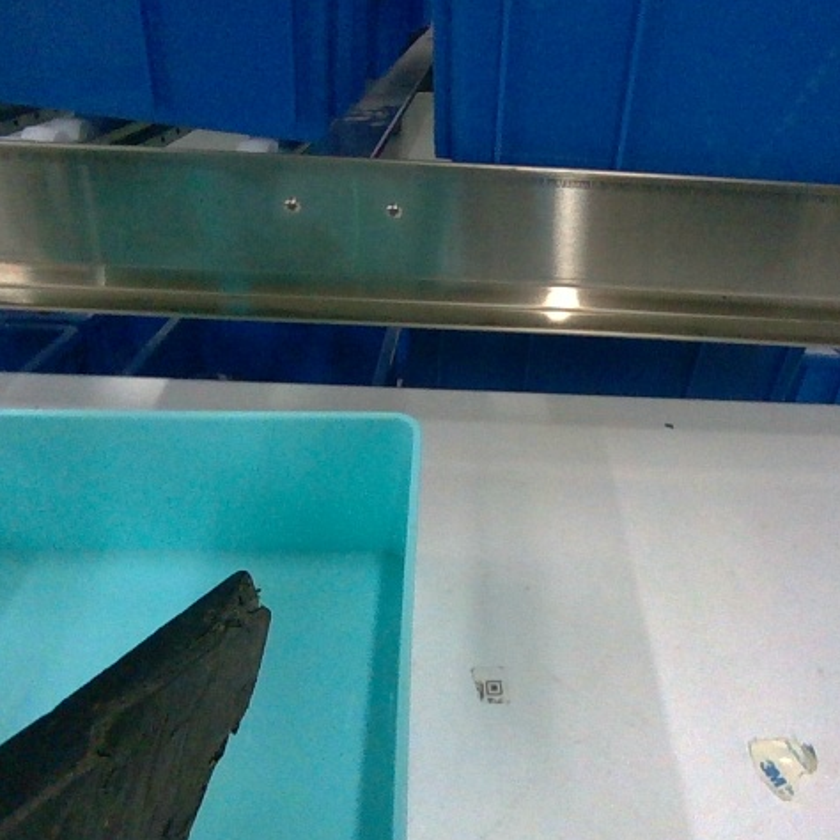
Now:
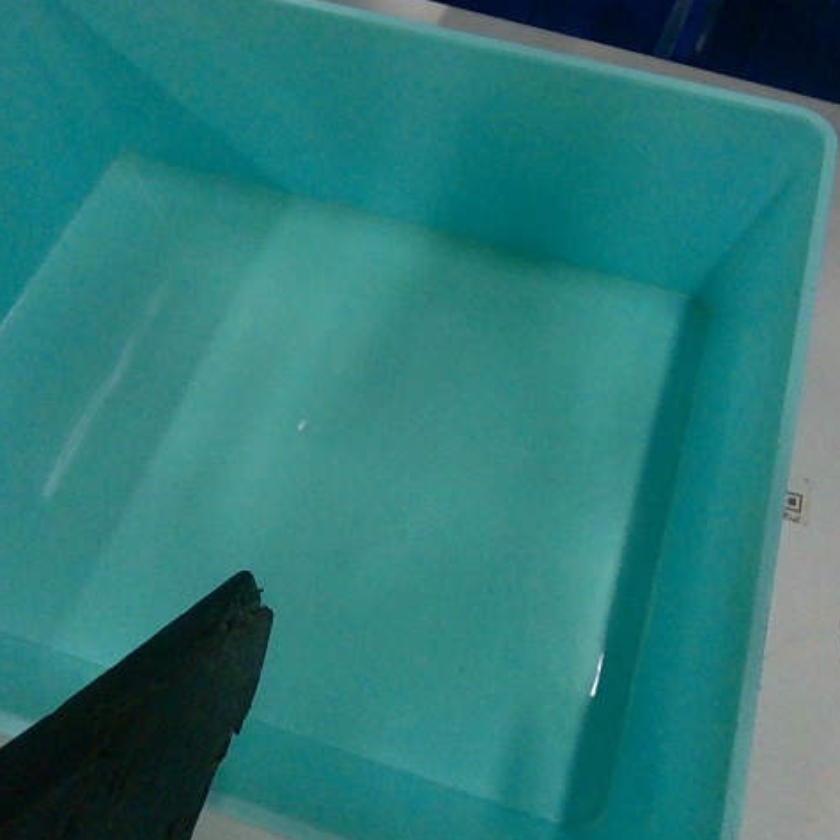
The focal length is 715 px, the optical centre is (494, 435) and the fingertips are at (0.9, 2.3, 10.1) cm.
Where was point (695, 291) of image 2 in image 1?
[385, 546]
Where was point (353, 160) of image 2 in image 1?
[94, 513]
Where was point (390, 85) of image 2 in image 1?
[114, 455]
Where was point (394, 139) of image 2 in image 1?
[127, 491]
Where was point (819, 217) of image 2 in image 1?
[413, 473]
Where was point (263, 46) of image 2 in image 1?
out of view
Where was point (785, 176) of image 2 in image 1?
[400, 455]
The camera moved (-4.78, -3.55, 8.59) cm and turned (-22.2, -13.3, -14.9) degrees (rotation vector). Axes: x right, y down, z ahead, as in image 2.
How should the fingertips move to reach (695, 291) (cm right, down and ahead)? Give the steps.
Same point in image 1: (385, 546)
Lens distortion: small
With the camera's turn undone = (385, 546) rotated by (22.2, 13.3, 14.9) degrees = (563, 257)
Shift in x = 563 - 695 = -132 px
Pixels from centre = 563 - 494 = 69 px
Depth = (focal length * move right - pixels from centre * move ahead) / shift = (715 * (-4.78) - 69 * 8.59) / (-132) = (-3417.7 - 592.71) / (-132) = -4010.41 / (-132) = 30.4 cm
Right of the camera = (x - centre x) * depth / focal length = (695 - 494) * 30.4 / 715 = 8.5 cm
Down from the camera = (y - centre y) * depth / focal length = (291 - 435) * 30.4 / 715 = -6.1 cm
From the fingertips = (right, down, depth) - fingertips = (8.5, -6.1, 30.4) - (0.9, 2.3, 10.1) = (7.6, -8.4, 20.3) cm
Would the fingertips close on that exact spot? no
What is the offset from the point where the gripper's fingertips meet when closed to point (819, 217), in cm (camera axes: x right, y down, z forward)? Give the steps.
Same point in image 1: (413, 473)
Lens distortion: small
With the camera's turn undone = (413, 473) rotated by (22.2, 13.3, 14.9) degrees = (611, 187)
Shift in x = 611 - 819 = -208 px
Pixels from centre = 611 - 494 = 117 px
Depth = (focal length * move right - pixels from centre * move ahead) / shift = (715 * (-4.78) - 117 * 8.59) / (-208) = (-3417.7 - 1005.03) / (-208) = -4422.73 / (-208) = 21.3 cm
Right of the camera = (x - centre x) * depth / focal length = (819 - 494) * 21.3 / 715 = 9.7 cm
Down from the camera = (y - centre y) * depth / focal length = (217 - 435) * 21.3 / 715 = -6.5 cm
From the fingertips = (right, down, depth) - fingertips = (9.7, -6.5, 21.3) - (0.9, 2.3, 10.1) = (8.8, -8.8, 11.2) cm
Would the fingertips close on that exact spot? no
